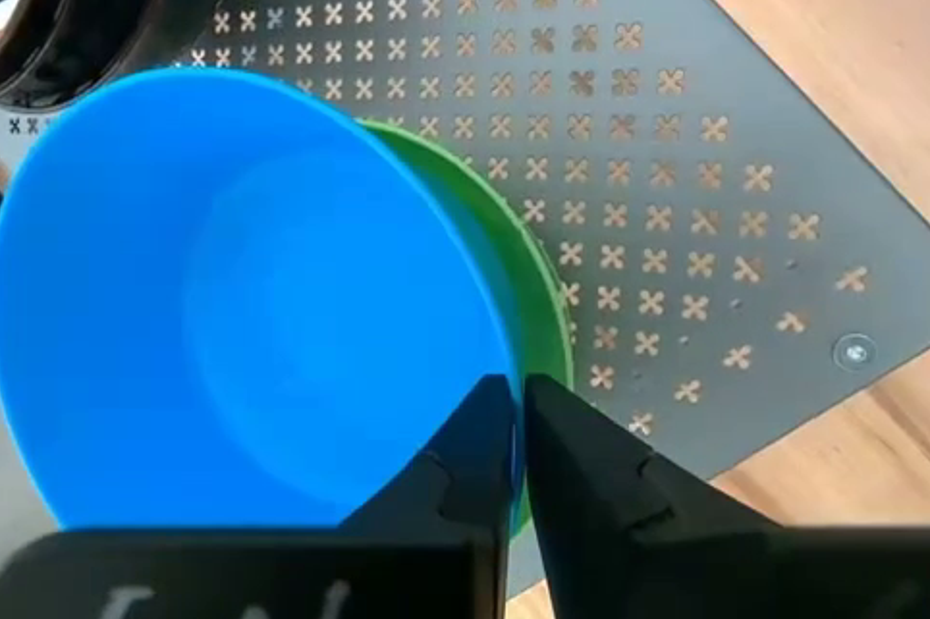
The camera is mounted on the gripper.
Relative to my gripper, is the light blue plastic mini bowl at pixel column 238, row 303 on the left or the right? left
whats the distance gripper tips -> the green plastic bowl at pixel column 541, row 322 about 3.1 cm
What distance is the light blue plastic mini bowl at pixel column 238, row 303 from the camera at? about 16.4 cm
